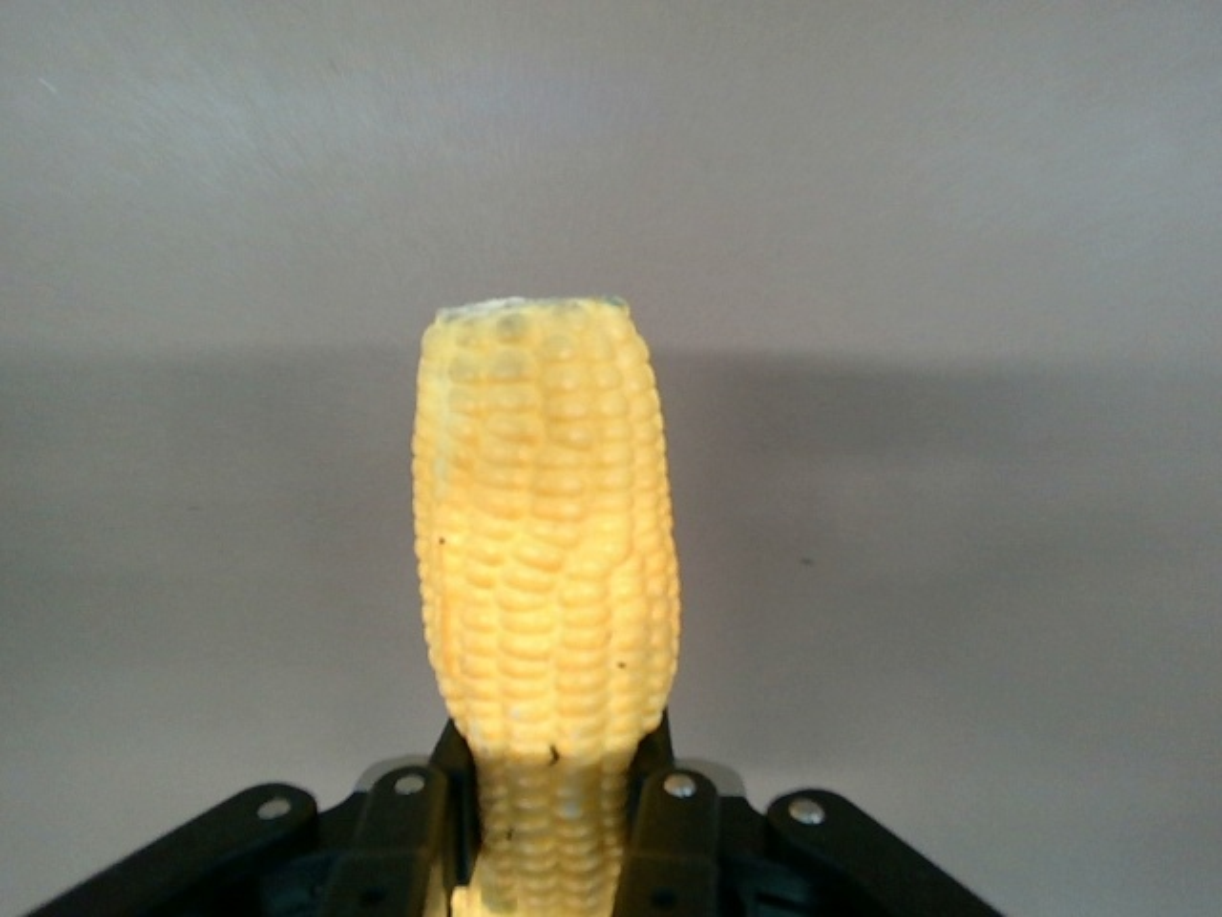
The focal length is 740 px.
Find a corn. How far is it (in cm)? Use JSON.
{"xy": [545, 549], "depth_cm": 10.8}
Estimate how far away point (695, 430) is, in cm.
25.1
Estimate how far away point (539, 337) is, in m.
0.106
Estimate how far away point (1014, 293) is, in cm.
24.1
